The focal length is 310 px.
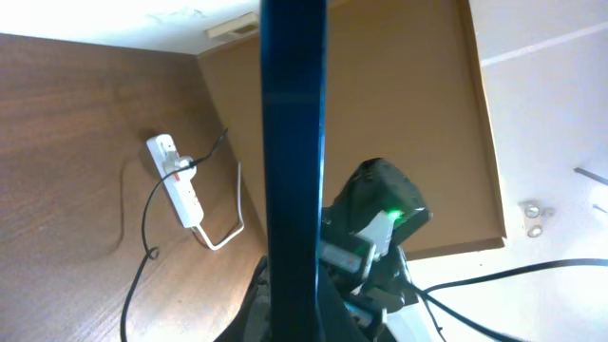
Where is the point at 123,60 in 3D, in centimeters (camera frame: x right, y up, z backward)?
(-37.0, 22.8, -62.7)

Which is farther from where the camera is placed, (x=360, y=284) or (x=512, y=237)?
(x=512, y=237)

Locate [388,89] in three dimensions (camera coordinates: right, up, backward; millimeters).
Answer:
(242, 237, -893)

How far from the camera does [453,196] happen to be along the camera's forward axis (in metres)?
0.95

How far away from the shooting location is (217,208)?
834 mm

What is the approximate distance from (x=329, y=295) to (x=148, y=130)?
2.204 ft

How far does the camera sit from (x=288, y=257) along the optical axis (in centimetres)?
6.0

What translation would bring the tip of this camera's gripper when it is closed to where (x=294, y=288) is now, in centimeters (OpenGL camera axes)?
(-0.1, 1.0, 3.3)

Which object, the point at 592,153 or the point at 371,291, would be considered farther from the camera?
the point at 592,153

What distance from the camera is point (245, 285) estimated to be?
872mm

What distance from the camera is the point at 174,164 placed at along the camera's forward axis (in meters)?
0.65

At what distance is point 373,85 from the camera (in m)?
0.90

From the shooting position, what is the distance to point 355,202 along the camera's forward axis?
260mm

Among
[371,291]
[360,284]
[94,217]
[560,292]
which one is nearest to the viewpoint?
[360,284]

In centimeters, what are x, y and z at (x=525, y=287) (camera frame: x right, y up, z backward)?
(189.2, -99.0, -261.0)

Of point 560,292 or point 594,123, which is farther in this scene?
point 560,292

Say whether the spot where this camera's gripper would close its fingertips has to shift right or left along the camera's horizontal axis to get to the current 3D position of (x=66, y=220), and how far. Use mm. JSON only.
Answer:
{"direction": "left", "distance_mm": 328}

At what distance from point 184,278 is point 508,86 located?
2536 mm

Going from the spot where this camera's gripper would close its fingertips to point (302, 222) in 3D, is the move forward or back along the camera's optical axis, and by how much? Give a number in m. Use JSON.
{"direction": "back", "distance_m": 0.037}

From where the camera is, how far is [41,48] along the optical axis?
456 millimetres

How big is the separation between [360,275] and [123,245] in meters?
0.47

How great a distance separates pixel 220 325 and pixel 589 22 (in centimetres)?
253.1

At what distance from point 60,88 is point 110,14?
13.7cm

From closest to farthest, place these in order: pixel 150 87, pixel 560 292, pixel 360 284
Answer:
pixel 360 284, pixel 150 87, pixel 560 292

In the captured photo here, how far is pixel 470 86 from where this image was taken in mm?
864

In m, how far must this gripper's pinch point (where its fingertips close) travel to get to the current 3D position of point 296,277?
0.04

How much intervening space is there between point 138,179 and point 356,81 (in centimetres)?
62.9
